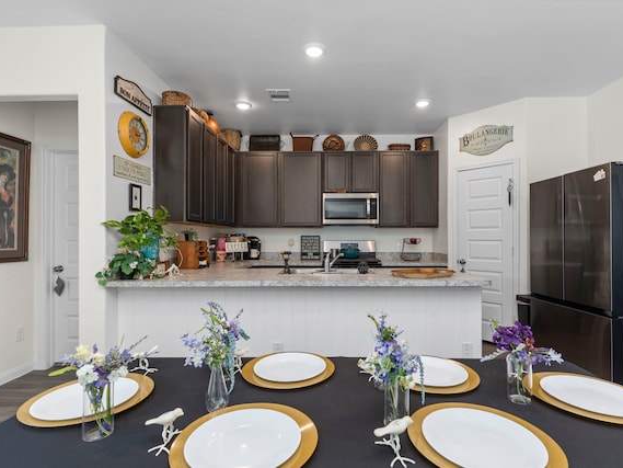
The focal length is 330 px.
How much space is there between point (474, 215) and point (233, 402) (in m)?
3.54

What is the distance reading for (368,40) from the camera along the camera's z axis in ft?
7.64

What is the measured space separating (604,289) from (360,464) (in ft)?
8.07

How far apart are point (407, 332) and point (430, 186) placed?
2.48m

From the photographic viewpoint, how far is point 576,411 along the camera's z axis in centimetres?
83

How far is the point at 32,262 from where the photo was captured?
9.96 feet

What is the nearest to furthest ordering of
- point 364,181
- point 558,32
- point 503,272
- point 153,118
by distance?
point 558,32, point 153,118, point 503,272, point 364,181

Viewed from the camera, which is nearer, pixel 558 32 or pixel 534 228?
pixel 558 32

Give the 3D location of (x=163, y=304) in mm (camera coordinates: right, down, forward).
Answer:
(-1000, 476, 2290)

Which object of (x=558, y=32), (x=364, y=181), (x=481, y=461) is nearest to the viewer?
(x=481, y=461)

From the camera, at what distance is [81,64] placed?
2214 millimetres

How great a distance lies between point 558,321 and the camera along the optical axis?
8.73 feet

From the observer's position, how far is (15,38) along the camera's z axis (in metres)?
2.22

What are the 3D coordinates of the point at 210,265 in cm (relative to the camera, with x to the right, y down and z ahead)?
(-102, 32, 341)

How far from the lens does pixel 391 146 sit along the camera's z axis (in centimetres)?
428

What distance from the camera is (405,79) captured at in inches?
115

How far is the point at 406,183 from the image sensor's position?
13.8 ft

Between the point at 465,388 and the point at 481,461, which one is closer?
the point at 481,461

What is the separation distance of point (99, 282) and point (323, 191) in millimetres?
2716

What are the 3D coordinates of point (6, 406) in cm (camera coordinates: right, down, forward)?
(-217, 122, 244)

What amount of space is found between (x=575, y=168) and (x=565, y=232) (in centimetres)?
120

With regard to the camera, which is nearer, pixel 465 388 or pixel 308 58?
pixel 465 388

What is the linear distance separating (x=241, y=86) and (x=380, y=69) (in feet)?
4.12
